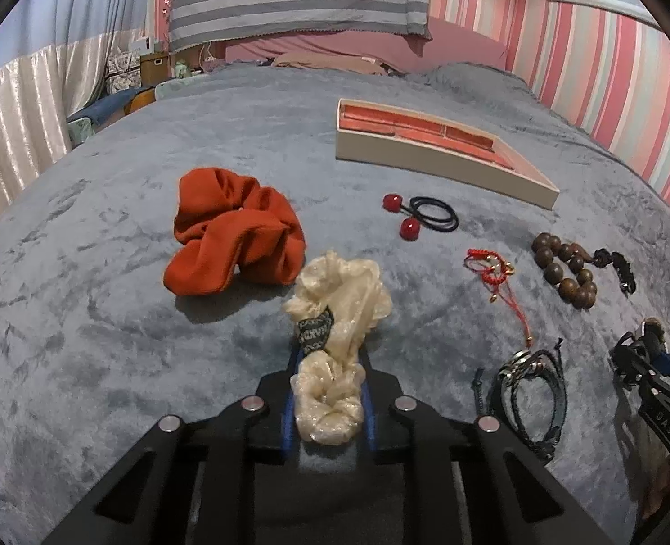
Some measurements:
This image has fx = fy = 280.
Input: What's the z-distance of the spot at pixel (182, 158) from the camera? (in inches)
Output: 11.1 inches
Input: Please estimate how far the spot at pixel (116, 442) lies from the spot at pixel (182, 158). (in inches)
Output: 12.2 inches
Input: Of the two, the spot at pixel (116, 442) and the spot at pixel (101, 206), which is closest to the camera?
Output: the spot at pixel (116, 442)
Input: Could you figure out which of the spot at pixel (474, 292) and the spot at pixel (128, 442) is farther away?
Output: the spot at pixel (474, 292)
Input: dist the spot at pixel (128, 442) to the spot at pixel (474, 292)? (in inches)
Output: 8.6 inches
